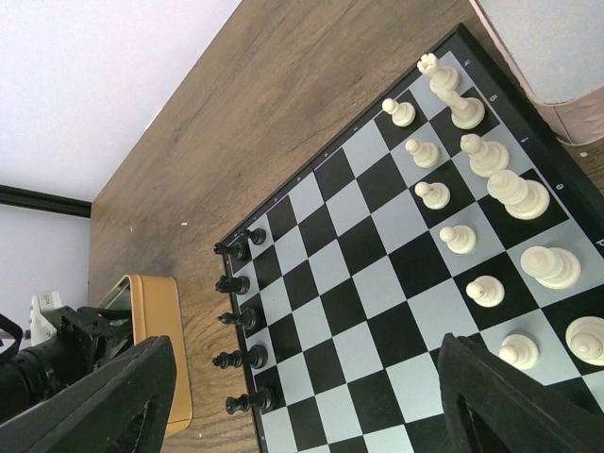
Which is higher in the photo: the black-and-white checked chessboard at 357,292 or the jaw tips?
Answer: the black-and-white checked chessboard at 357,292
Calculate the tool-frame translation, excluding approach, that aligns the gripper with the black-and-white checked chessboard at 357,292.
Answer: 35 millimeters to the right, 75 millimeters down
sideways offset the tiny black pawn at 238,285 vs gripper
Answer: 60 millimeters to the left
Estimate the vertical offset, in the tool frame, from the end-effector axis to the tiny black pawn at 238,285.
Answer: 116 millimeters down
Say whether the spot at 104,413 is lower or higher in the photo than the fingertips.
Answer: lower
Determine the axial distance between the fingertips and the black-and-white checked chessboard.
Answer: approx. 138 millimeters
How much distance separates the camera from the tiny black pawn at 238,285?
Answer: approx. 330 millimeters
